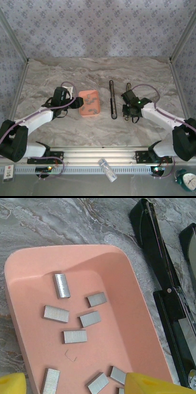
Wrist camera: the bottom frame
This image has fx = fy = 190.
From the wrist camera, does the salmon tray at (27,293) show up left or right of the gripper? The salmon tray at (27,293) is positioned to the gripper's left.
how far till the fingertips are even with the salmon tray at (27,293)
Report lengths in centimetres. In the gripper's forward direction, the gap from the tips to the salmon tray at (27,293) measures 10.2 cm.
